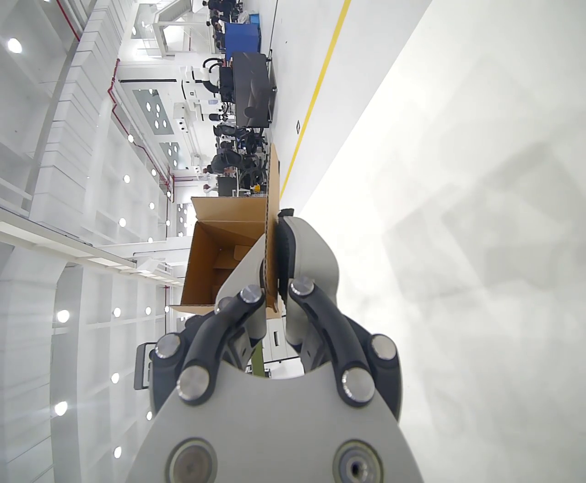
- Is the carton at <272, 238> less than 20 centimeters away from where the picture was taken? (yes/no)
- Yes.
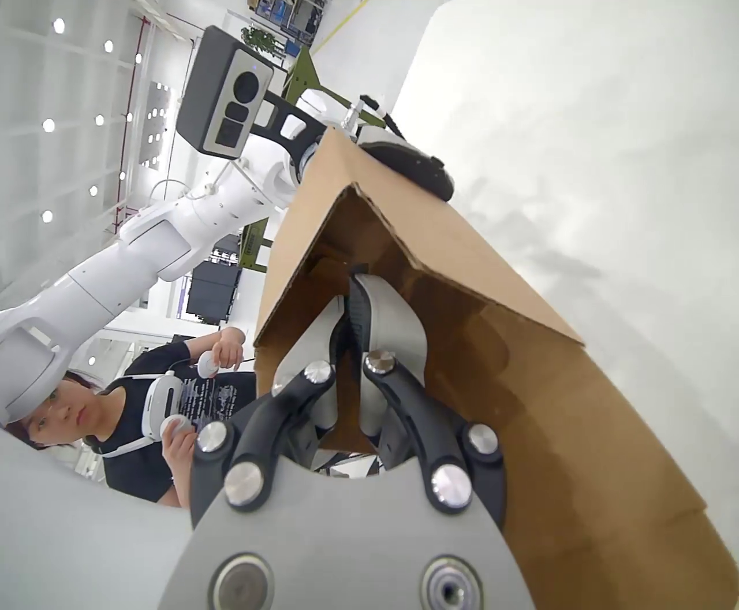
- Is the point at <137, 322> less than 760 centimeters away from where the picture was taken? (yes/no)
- Yes.
